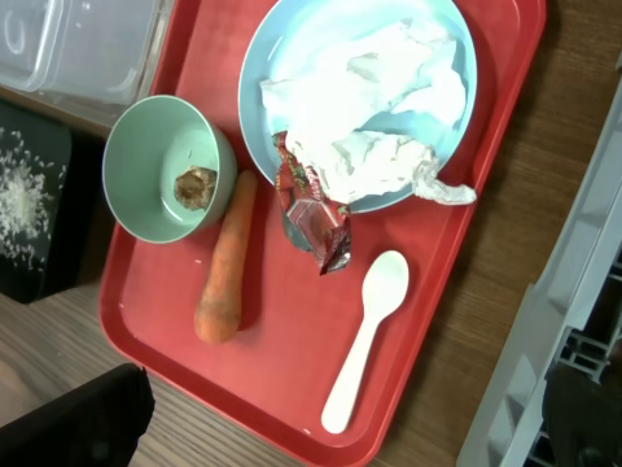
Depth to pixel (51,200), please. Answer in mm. 463 mm.
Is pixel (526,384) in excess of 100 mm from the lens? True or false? True.
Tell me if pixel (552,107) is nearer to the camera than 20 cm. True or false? False.
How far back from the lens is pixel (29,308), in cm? 49.1 cm.
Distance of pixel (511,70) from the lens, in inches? 10.9 in.
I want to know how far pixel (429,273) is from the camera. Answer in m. 0.309 m.
